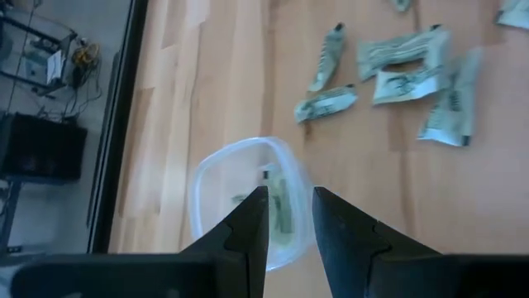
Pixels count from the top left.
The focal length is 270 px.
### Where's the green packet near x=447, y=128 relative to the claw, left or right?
right

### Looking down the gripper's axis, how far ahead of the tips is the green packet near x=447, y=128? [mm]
60 mm

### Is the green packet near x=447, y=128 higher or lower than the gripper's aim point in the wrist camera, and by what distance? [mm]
up by 13 mm

